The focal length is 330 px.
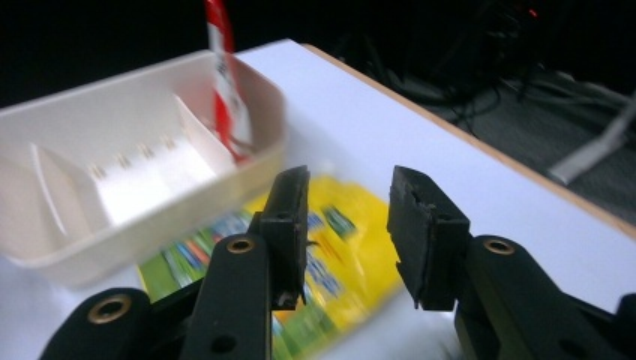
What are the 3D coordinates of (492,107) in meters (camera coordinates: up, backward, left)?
(0.354, -1.587, -0.858)

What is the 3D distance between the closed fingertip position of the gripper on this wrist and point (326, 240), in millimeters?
161

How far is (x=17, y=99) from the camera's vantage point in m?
1.046

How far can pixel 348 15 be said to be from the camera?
1466 mm

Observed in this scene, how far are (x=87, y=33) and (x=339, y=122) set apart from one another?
105.9 centimetres

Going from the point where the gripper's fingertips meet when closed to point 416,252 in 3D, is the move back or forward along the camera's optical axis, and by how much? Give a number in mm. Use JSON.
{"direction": "back", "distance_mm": 32}

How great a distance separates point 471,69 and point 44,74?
64.14 inches

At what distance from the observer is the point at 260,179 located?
0.992 ft

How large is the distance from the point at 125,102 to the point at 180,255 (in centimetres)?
17.0

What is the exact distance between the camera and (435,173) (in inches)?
13.72

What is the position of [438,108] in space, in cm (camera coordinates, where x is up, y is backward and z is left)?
(34.3, -157.8, -58.9)

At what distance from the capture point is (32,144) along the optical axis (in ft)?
0.936

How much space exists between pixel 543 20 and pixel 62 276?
2.013 metres

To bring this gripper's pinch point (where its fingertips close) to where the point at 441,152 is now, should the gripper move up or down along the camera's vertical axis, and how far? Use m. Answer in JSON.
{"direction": "up", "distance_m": 0.038}

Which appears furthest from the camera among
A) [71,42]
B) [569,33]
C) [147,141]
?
[569,33]

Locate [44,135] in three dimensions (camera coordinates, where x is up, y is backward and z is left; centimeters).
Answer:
(3.9, -28.8, 24.3)

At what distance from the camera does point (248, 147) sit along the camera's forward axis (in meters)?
0.271

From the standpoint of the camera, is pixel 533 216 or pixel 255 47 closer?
pixel 533 216

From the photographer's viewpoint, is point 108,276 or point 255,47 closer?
point 108,276

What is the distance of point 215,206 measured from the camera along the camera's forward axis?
0.282 meters

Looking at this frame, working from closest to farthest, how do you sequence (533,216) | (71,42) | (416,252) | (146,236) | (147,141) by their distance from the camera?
(416,252), (146,236), (533,216), (147,141), (71,42)

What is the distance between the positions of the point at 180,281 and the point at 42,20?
1.149 metres

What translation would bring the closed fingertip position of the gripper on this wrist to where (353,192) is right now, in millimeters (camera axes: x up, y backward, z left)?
(-6, -198, -25)

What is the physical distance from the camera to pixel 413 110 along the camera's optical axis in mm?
440

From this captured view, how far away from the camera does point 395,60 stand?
1.496 metres

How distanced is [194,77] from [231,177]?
0.146 meters

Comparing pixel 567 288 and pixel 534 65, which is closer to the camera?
pixel 567 288
